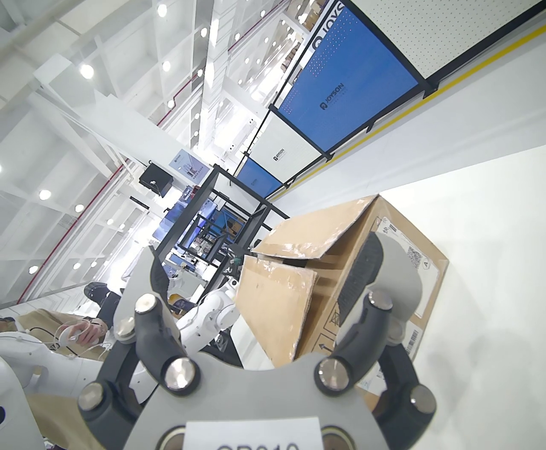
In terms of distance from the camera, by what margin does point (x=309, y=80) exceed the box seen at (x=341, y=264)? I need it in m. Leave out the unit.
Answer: 2.0
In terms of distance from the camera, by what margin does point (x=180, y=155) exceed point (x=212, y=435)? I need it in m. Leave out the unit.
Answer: 3.7
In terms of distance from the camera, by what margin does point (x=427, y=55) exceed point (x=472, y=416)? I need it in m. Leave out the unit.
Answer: 1.4
